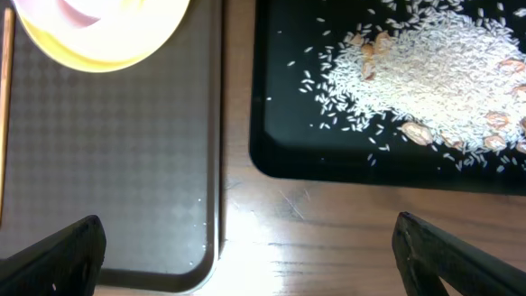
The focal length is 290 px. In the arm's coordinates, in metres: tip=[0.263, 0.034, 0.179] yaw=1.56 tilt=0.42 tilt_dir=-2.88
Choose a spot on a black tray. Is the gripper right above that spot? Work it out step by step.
Black tray: at (336, 163)
Going straight down, the gripper lands at: (265, 169)
Gap right in the picture ~ 0.065 m
Gap up in the picture ~ 0.003 m
Picture right, in the arm's axes = (cos(yaw), sin(yaw)) = (cos(1.56), sin(1.56)) = (0.011, 1.000)
Picture up, in the arm's axes = (-sin(yaw), cos(yaw)) = (-1.000, 0.011)
Move = gap right * picture right + gap up * picture up = 0.065 * (0.011, 1.000) + 0.003 * (-1.000, 0.011) = (-0.002, 0.065) m
New position = tip + move = (0.263, 0.034) + (-0.002, 0.065) = (0.261, 0.099) m
Length of the move = sqrt((-0.002)**2 + 0.065**2) = 0.065 m
Lined up (within 0.02 m)? 0.065 >= 0.02, so no
